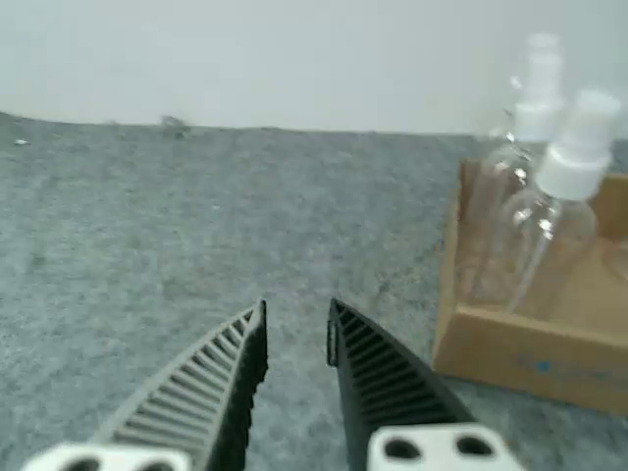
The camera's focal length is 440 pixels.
Prompt: How far back from the lens is point (x=430, y=444)?
Response: 7.1 centimeters

Prompt: Can you tell how far point (x=275, y=248) is from the camera?
Response: 29.6 centimeters

Prompt: Estimate the distance between the camera and point (x=101, y=80).
Response: 42.0 centimeters

Prompt: Let me know the depth of point (x=33, y=353).
Response: 24.4 centimeters

Prompt: is point (x=549, y=106) further away than 30 centimeters from cam
Response: no

Prompt: Looking at this photo, what's the depth of point (x=34, y=103)?
Response: 43.9 centimeters

Prompt: Estimate the distance between the camera and point (x=544, y=413).
Response: 20.2 centimeters

